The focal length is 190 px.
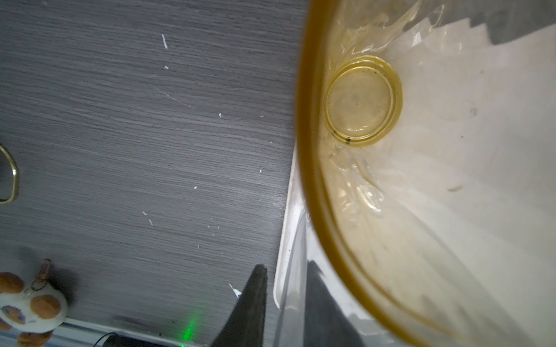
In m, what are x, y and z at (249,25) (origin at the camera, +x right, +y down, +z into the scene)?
(-0.025, -0.099, 0.144)

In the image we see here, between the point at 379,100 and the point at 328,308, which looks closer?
the point at 328,308

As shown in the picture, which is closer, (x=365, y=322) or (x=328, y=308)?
(x=328, y=308)

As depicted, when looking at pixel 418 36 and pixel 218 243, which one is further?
pixel 218 243

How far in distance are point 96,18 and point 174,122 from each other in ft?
0.30

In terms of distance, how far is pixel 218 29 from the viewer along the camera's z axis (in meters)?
0.15

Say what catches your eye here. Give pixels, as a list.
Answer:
- tall amber glass (361, 101)
- small plush toy (29, 307)

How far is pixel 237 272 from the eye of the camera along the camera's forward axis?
8.46 inches

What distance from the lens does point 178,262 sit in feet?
0.72

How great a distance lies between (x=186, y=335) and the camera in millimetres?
254

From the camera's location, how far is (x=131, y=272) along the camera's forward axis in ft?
0.76

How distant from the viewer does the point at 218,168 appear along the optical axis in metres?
0.18

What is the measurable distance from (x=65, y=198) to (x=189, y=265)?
147 millimetres

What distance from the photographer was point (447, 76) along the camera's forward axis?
0.454 ft

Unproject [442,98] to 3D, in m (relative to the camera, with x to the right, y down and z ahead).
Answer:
(0.117, -0.047, 0.143)

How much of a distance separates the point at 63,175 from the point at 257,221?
0.668 feet

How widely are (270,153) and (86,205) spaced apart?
0.21m

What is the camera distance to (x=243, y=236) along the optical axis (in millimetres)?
200
